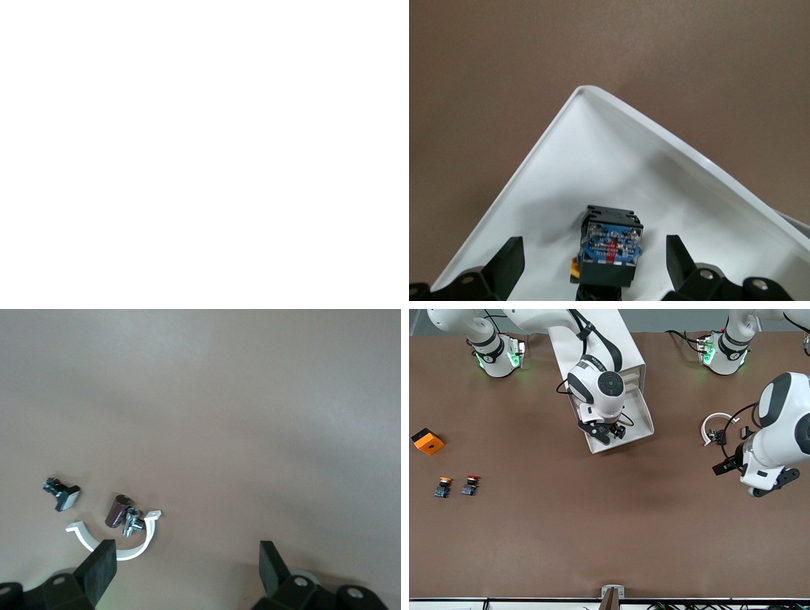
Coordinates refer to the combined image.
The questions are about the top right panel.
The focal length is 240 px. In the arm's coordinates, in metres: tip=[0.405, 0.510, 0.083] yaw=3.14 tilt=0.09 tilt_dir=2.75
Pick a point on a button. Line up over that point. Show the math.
Button: at (593, 254)
Going straight down, the gripper lands at: (595, 239)
Gap right in the picture ≈ -0.001 m
Gap up in the picture ≈ 0.005 m (as if seen from straight overhead; perspective puts the point's pixel below the landing spot)
Picture right, in the arm's axes = (cos(yaw), sin(yaw)) = (cos(3.14), sin(3.14)) = (-1.000, 0.002)
Picture up, in the arm's axes = (-sin(yaw), cos(yaw)) = (-0.002, -1.000)
Move = gap right × picture right + gap up × picture up = -0.001 × (-1.000, 0.002) + 0.005 × (-0.002, -1.000) = (0.001, -0.005) m
Goal = tip + move = (0.405, 0.510) + (0.001, -0.005) = (0.406, 0.505) m
Length of the move = √(0.001² + (-0.005)²) = 0.005 m
Lined up to begin with (within 0.02 m)? 0.005 < 0.02, so yes
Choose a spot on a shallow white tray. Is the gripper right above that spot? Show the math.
Shallow white tray: at (598, 157)
Going straight down, the gripper lands at: (595, 239)
Gap right in the picture ≈ 0.004 m
Gap up in the picture ≈ 0.056 m
Picture right, in the arm's axes = (cos(yaw), sin(yaw)) = (cos(3.14), sin(3.14)) = (-1.000, 0.002)
Picture up, in the arm's axes = (-sin(yaw), cos(yaw)) = (-0.002, -1.000)
Move = gap right × picture right + gap up × picture up = 0.004 × (-1.000, 0.002) + 0.056 × (-0.002, -1.000) = (-0.004, -0.056) m
Goal = tip + move = (0.405, 0.510) + (-0.004, -0.056) = (0.401, 0.454) m
Length of the move = √((-0.004)² + (-0.056)²) = 0.056 m
Lined up (within 0.02 m)? 0.056 ≥ 0.02, so no
